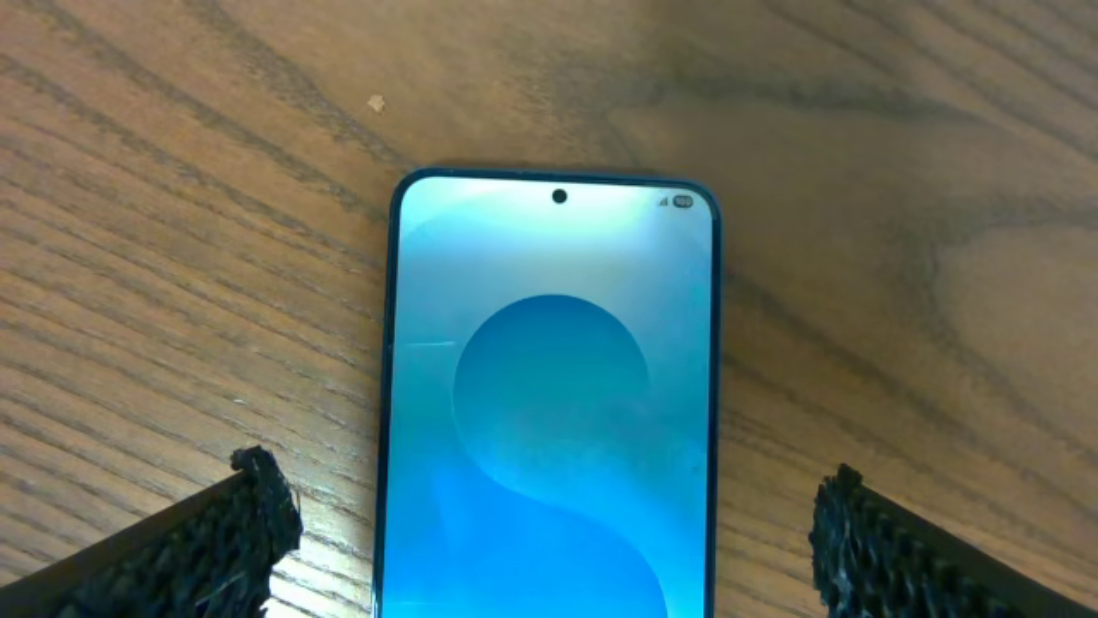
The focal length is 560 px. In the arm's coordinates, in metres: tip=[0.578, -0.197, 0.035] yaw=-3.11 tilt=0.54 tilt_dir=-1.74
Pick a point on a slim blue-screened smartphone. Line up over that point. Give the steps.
Slim blue-screened smartphone: pixel (546, 462)
Going straight down, the gripper lands at: (532, 469)
Error right in the picture ≈ 0.003 m
Error up in the picture ≈ 0.002 m
Picture right, in the arm's axes = (cos(yaw), sin(yaw)) = (cos(-3.11), sin(-3.11)) = (-1.000, -0.032)
Picture up, in the arm's axes = (-sin(yaw), cos(yaw)) = (0.032, -1.000)
Move = error right × picture right + error up × picture up = 0.003 × (-1.000, -0.032) + 0.002 × (0.032, -1.000) = (-0.003, -0.002) m
Target = tip + move = (0.578, -0.197) + (-0.003, -0.002) = (0.575, -0.199) m
Length of the move = √((-0.003)² + (-0.002)²) = 0.004 m
Lined up before the move (within 0.02 m)? 0.004 < 0.02, so yes
